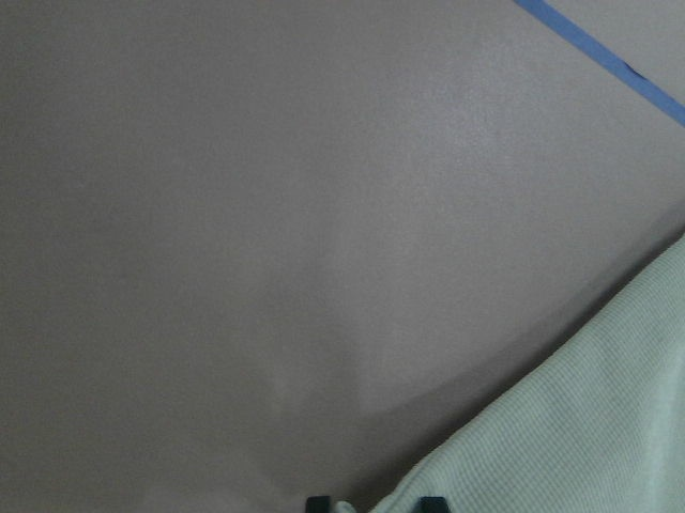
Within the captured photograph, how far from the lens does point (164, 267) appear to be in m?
0.162

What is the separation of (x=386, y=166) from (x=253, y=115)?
0.171ft

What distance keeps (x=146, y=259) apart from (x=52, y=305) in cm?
3.0

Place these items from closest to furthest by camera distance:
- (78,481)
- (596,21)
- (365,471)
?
(78,481), (365,471), (596,21)

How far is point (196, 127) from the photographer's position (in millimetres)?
168

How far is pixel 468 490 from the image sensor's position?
17.7 centimetres

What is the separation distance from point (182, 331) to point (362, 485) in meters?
0.084

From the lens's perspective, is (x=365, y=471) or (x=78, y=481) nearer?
(x=78, y=481)

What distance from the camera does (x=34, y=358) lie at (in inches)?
5.82

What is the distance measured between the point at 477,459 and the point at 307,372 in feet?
0.231

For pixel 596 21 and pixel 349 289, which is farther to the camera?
pixel 596 21

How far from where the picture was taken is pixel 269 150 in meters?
0.174

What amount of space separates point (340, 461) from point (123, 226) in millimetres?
109

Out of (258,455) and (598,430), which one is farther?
(598,430)

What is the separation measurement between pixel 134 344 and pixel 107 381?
0.52 inches

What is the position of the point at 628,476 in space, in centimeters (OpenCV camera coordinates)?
(11.9, 9.0, 20.6)

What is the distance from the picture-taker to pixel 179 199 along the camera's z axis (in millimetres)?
164

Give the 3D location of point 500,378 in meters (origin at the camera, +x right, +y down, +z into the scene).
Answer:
(0.063, 0.048, 0.200)

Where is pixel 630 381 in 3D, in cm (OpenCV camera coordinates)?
(12.5, 5.3, 21.6)

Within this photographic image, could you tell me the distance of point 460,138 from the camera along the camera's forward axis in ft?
0.656

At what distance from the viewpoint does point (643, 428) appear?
214 millimetres

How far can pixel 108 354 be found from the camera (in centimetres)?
15.5

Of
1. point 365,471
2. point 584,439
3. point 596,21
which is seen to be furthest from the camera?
point 596,21
